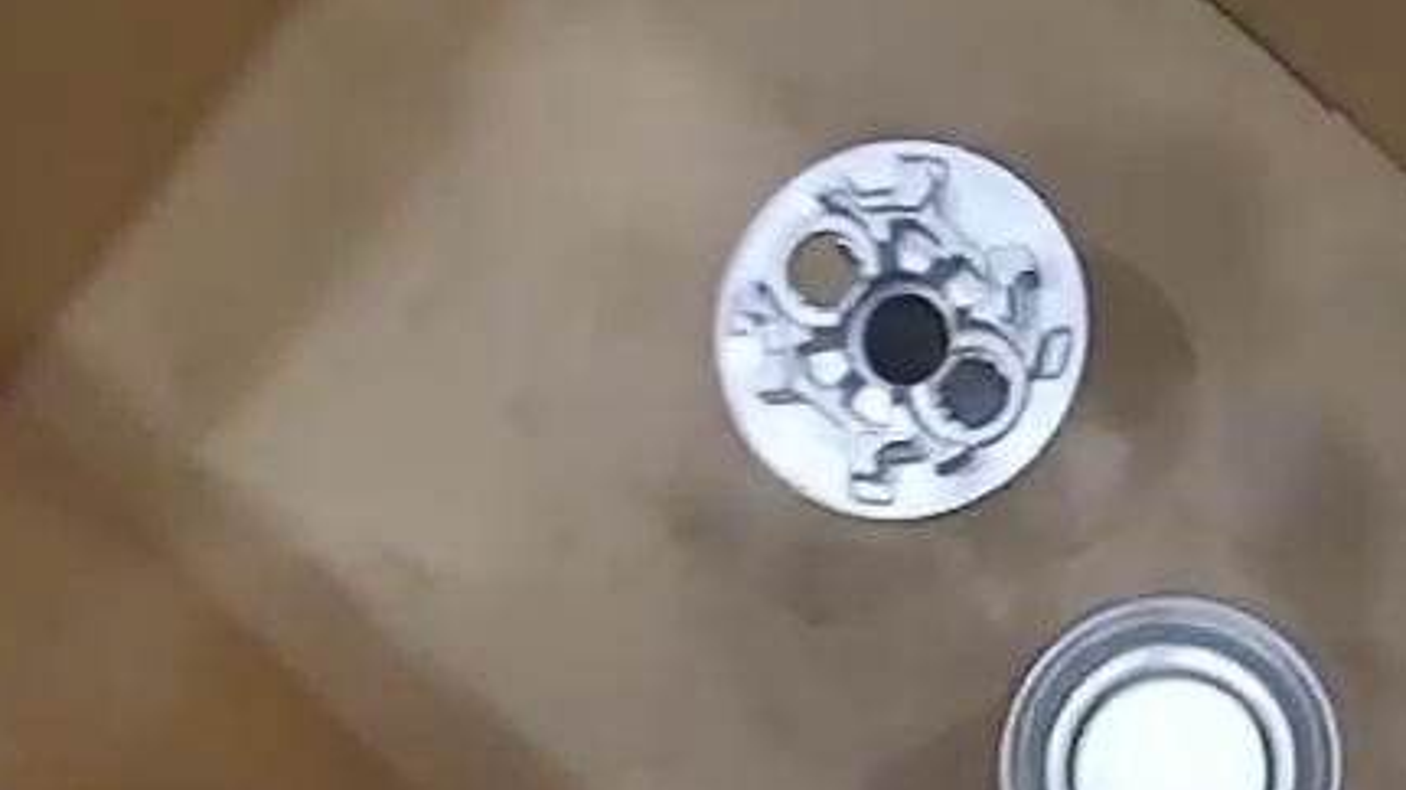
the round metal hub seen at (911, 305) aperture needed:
2 inches
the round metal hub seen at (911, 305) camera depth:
10 inches
